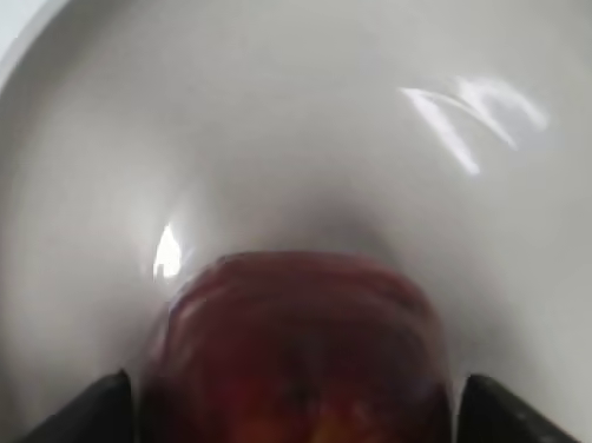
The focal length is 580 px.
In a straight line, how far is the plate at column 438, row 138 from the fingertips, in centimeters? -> approx. 8 cm
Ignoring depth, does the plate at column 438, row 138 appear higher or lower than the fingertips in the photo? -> higher
